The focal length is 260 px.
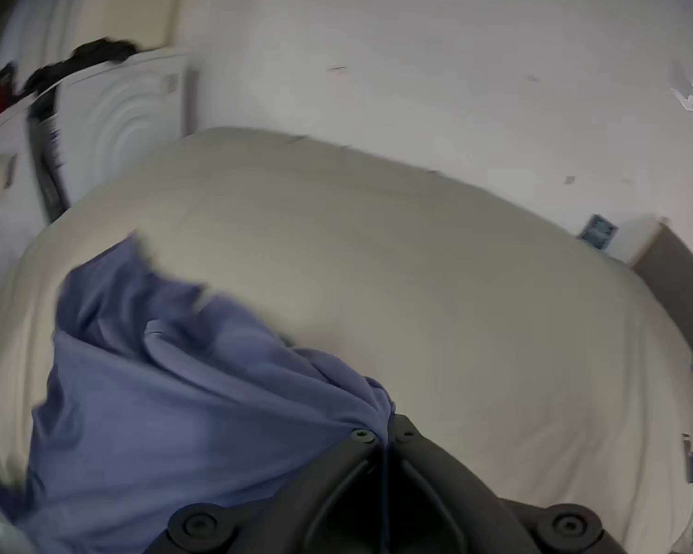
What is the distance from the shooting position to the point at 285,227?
49.1 cm

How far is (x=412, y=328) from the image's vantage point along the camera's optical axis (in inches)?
14.53

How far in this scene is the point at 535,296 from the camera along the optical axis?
479mm

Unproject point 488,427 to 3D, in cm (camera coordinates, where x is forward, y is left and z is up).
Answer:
(26.5, -17.7, -19.1)

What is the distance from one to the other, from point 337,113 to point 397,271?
712mm

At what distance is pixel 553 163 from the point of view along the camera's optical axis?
64.5 cm

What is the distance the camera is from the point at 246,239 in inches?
17.49

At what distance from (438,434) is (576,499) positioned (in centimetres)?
25.5

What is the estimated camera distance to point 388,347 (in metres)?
0.337

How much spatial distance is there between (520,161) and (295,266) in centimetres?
79.6

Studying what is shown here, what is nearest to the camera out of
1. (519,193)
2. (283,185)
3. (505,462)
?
(505,462)

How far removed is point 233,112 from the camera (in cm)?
90.7

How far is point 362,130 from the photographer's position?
0.859m

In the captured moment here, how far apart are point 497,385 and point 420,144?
791 millimetres

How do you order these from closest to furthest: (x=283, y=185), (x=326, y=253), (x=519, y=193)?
(x=326, y=253) < (x=283, y=185) < (x=519, y=193)

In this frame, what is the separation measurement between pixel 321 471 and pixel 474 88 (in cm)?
95.8

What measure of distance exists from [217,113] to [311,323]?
1.081 metres

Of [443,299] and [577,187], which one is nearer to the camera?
[443,299]

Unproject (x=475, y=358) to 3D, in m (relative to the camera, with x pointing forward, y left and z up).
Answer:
(0.346, -0.190, -0.120)

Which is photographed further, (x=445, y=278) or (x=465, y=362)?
(x=445, y=278)

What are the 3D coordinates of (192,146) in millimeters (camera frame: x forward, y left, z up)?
(781, 556, 467)

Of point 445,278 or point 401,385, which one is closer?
point 401,385

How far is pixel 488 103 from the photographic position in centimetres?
64.3
